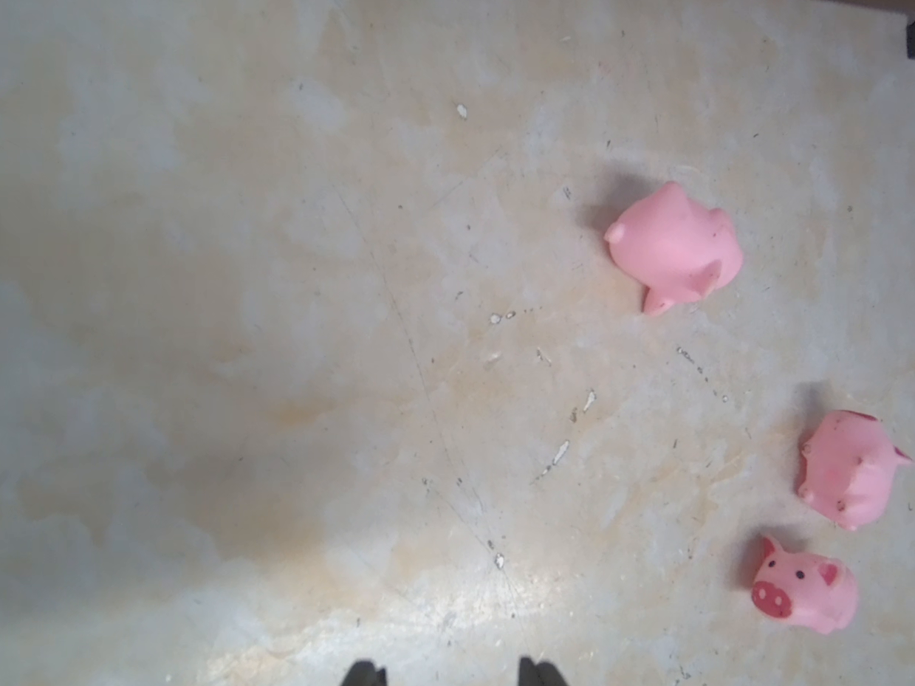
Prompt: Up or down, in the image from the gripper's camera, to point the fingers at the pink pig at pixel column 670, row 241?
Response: up

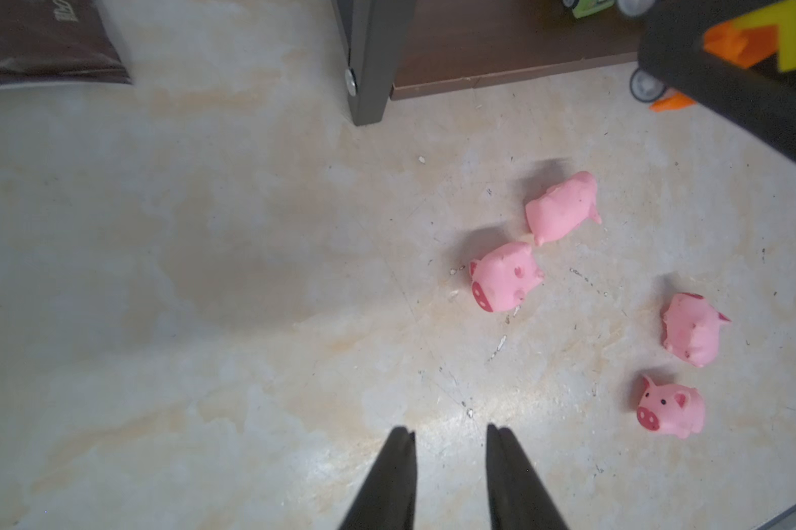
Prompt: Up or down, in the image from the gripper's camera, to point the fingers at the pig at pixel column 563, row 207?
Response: up

